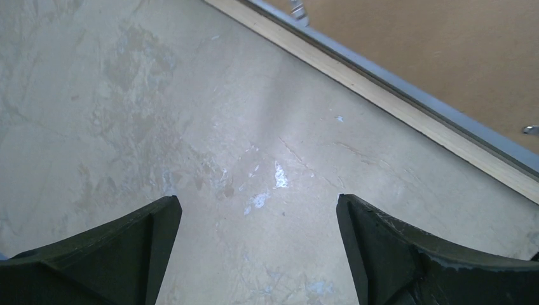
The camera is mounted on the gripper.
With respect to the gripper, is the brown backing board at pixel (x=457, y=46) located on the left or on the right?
right
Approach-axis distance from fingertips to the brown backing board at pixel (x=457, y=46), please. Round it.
approx. 6 in
